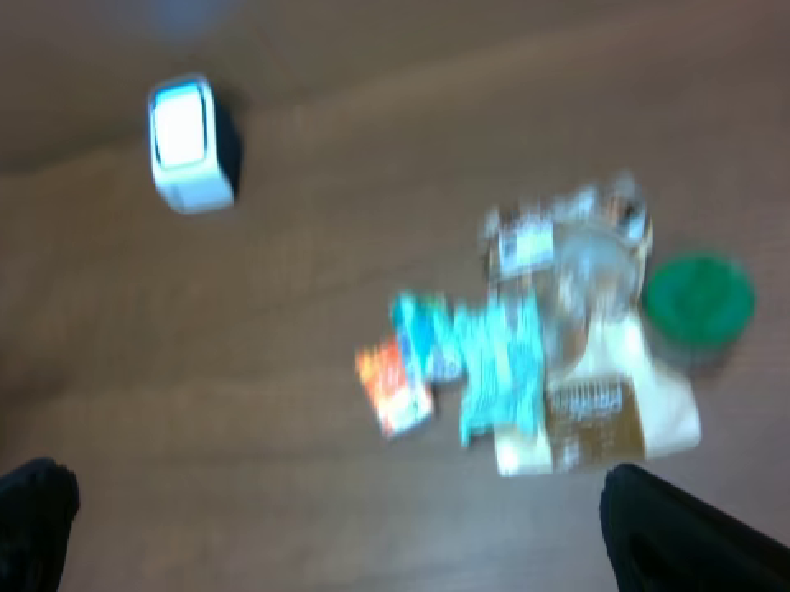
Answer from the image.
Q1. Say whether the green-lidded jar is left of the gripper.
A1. no

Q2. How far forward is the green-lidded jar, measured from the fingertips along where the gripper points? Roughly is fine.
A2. 10 inches

